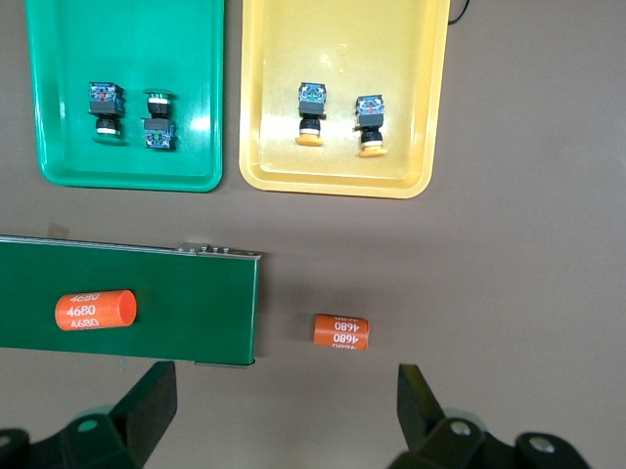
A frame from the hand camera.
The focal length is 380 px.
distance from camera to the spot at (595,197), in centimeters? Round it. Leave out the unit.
55
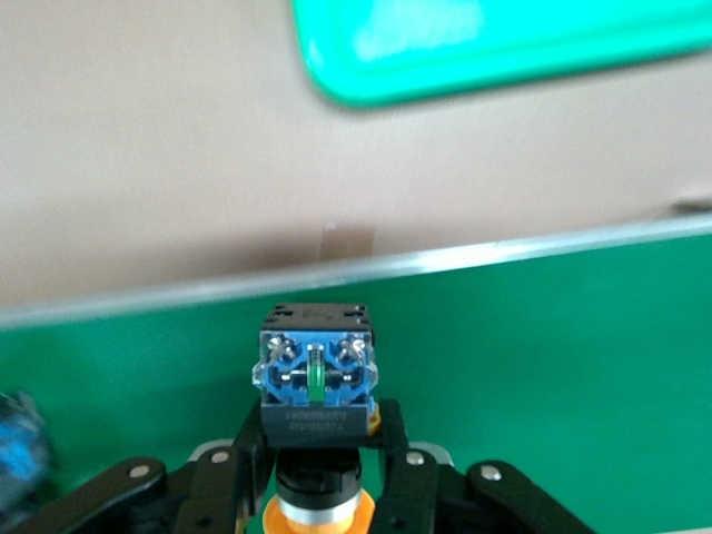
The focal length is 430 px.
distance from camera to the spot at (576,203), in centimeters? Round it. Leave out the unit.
24
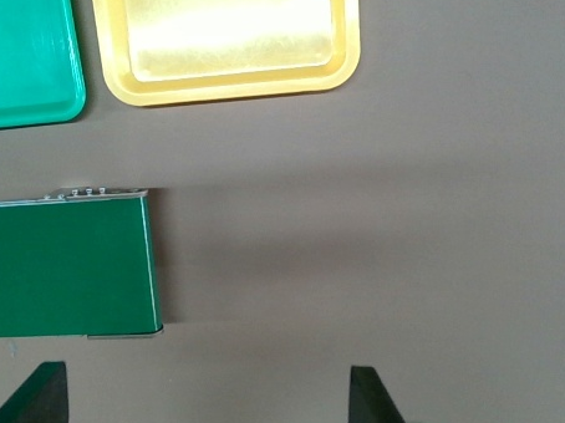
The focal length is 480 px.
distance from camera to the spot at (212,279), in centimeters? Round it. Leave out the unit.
57
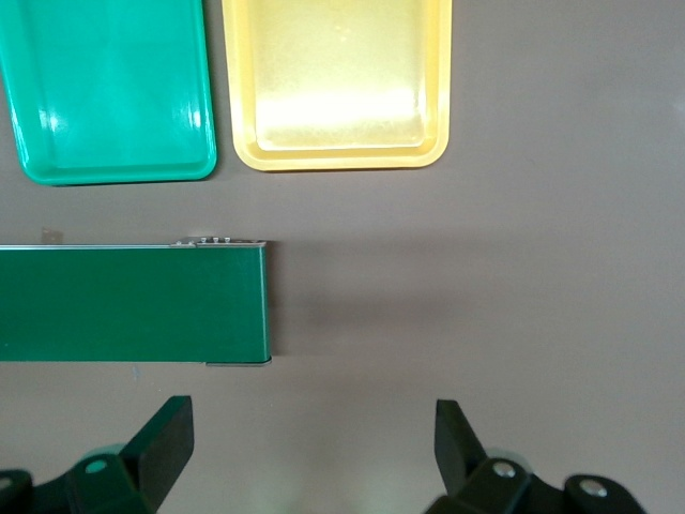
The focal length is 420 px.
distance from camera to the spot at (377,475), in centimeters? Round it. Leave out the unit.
64
